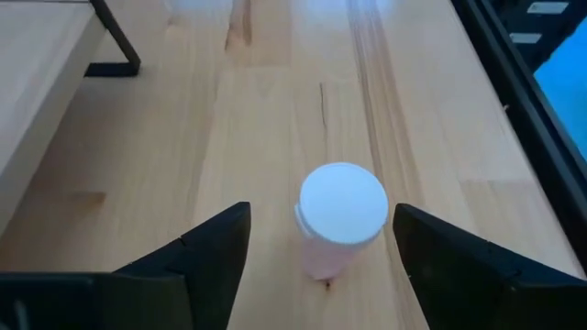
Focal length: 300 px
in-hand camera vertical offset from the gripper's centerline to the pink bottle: 0.014 m up
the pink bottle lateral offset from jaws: 0.004 m to the right
